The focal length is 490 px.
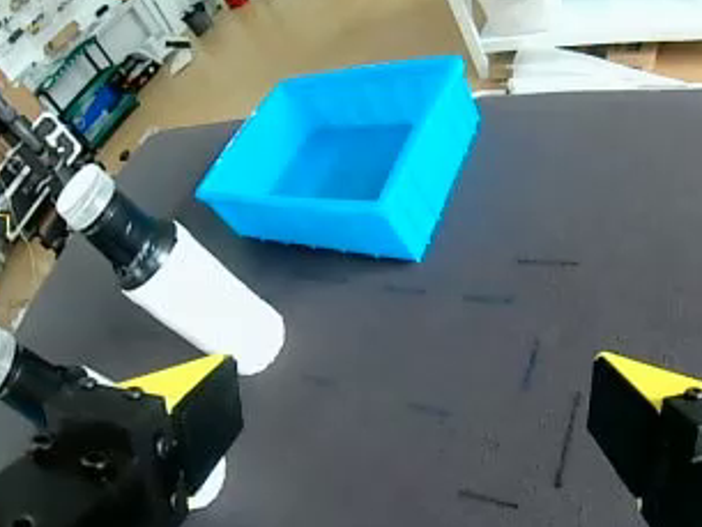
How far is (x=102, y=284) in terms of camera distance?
2.039 feet

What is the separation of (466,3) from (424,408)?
152.2cm

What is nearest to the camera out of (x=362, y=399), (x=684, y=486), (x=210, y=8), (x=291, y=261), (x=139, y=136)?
(x=684, y=486)

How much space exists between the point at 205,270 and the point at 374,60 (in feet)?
7.18

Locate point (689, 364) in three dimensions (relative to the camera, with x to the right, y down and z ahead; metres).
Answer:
(0.185, 0.065, 0.223)

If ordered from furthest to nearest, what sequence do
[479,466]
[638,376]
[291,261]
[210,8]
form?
[210,8] → [291,261] → [479,466] → [638,376]

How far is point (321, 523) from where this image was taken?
0.29 meters

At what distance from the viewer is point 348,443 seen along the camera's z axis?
1.025 feet

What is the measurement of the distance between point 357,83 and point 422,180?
0.16 meters

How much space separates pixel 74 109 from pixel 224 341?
4.21 m

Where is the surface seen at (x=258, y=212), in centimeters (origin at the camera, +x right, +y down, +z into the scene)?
(-8.2, -4.3, 42.6)

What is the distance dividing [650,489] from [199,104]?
3.42m

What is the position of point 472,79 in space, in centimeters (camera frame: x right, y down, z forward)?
(44.8, -68.9, 169.3)

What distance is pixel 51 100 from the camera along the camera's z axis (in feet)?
11.86

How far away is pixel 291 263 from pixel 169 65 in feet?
14.87

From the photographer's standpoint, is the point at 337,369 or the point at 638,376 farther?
the point at 337,369

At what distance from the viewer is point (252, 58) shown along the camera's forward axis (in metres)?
3.15

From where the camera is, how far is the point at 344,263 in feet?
1.34

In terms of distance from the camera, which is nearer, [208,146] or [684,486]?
[684,486]

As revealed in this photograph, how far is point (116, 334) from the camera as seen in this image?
534 millimetres

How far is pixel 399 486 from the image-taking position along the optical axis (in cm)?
27.8

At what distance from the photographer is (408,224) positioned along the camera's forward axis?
1.139 ft
